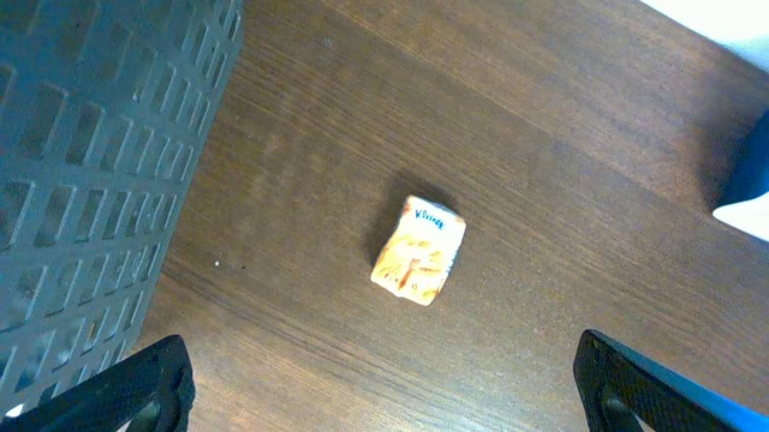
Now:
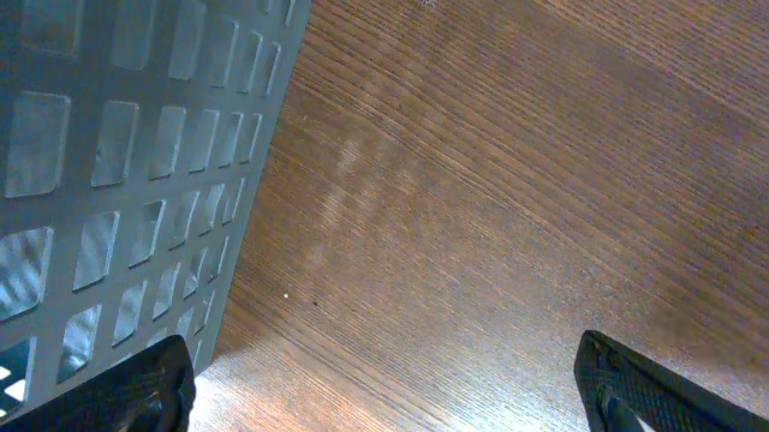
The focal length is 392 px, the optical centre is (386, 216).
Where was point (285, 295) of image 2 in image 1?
[216, 263]
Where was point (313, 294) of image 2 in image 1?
[241, 259]
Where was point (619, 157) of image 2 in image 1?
[456, 141]
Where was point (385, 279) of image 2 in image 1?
[302, 239]
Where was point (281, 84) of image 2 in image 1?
[220, 89]
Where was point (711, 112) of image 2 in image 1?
[502, 113]
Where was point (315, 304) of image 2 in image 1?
[243, 268]
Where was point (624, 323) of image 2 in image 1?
[474, 255]
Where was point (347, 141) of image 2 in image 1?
[270, 134]
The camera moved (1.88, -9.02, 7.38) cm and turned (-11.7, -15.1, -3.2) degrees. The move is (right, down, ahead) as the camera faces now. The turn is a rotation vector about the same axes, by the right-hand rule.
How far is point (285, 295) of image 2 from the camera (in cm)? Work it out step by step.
In image 1: (216, 263)
Lens distortion: small
Corrected for the turn = (216, 263) rotated by (11.7, 15.1, 3.2) degrees = (329, 176)
Shift in y = 176 - 295 = -119 px
Pixels from centre = 176 - 216 = -40 px
Depth = (focal length · move down - pixels from centre · move ahead) / shift = (392 · (-9.02) - (-40) · 7.38) / (-119) = (-3535.84 - (-295.2)) / (-119) = -3240.64 / (-119) = 27.2 cm
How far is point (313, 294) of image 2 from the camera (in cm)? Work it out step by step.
In image 1: (241, 259)
Lens distortion: small
Corrected for the turn = (241, 259) rotated by (11.7, 15.1, 3.2) degrees = (351, 173)
Shift in y = 173 - 294 = -121 px
Pixels from centre = 173 - 216 = -43 px
Depth = (focal length · move down - pixels from centre · move ahead) / shift = (392 · (-9.02) - (-43) · 7.38) / (-121) = (-3535.84 - (-317.34)) / (-121) = -3218.5 / (-121) = 26.6 cm
